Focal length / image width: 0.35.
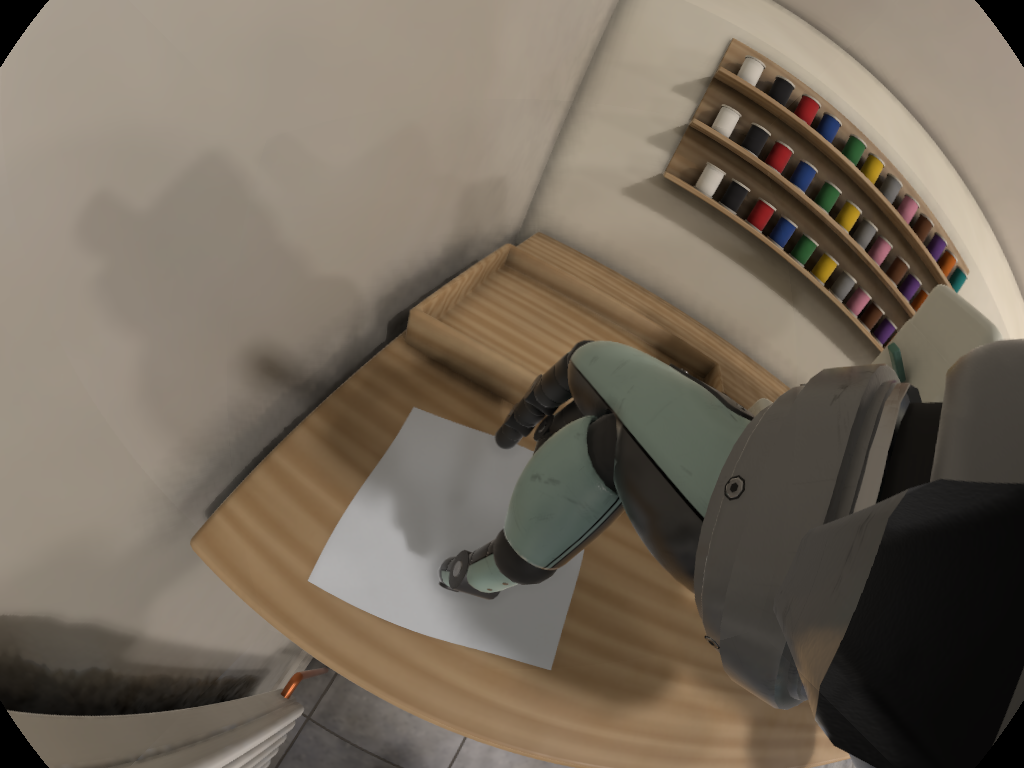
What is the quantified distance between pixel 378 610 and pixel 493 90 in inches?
15.16

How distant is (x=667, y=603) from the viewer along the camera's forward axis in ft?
0.66

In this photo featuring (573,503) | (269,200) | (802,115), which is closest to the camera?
(573,503)

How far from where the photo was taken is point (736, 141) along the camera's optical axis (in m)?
0.36

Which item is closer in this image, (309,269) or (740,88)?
(309,269)

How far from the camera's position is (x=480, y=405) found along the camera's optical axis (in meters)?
0.27

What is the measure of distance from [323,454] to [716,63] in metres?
0.65

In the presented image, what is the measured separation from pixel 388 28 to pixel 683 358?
424 millimetres

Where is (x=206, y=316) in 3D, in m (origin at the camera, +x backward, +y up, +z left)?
(-0.130, 0.033, 0.148)

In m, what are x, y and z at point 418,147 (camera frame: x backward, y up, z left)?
(-0.214, 0.168, 0.066)

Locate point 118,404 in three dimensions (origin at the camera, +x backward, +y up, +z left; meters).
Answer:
(-0.092, -0.009, 0.174)

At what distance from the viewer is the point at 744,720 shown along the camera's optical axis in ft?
0.46

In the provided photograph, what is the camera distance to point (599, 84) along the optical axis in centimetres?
39.5

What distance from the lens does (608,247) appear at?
0.55 meters

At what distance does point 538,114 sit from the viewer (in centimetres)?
35.6

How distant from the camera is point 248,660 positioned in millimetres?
306

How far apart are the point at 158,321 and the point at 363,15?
0.556 ft

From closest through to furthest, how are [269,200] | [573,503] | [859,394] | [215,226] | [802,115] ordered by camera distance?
1. [859,394]
2. [573,503]
3. [215,226]
4. [269,200]
5. [802,115]

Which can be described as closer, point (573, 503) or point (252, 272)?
point (573, 503)

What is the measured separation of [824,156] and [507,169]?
47.0 centimetres

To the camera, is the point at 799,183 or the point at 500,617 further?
the point at 799,183

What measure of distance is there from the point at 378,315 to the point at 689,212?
465 mm

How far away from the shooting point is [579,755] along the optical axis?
0.12 m
